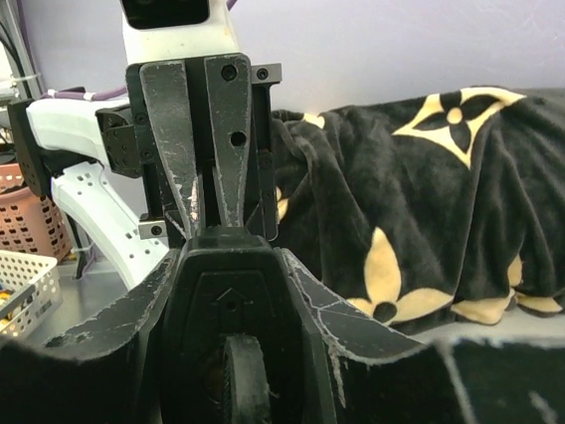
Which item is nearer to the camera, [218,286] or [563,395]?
[563,395]

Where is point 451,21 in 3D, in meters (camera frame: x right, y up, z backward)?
(0.248, 0.283, -0.662)

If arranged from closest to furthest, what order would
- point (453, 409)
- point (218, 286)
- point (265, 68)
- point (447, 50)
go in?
1. point (453, 409)
2. point (218, 286)
3. point (265, 68)
4. point (447, 50)

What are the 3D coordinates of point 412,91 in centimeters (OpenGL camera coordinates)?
(20.4, 19.2, -70.5)

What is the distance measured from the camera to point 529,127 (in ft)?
1.76

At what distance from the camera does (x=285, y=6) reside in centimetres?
64.3

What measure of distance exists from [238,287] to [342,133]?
1.687 ft

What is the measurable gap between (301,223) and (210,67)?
34.7 cm

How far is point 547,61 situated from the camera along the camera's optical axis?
2.275ft

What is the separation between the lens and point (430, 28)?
0.67 meters

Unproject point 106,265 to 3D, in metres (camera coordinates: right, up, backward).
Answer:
(-0.330, -0.100, -0.776)

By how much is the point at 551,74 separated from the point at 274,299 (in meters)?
0.77

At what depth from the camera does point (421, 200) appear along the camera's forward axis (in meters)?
0.52

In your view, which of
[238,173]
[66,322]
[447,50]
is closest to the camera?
[238,173]

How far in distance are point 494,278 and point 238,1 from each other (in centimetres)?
51.4

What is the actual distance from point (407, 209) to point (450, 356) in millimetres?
496

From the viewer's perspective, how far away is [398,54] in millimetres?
680

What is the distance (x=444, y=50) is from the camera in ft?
2.23

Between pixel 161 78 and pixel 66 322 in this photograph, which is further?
pixel 66 322

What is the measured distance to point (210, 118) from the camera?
0.658 ft

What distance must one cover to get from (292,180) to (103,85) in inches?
14.26

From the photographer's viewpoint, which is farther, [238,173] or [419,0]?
[419,0]

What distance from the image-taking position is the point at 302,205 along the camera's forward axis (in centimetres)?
53.3
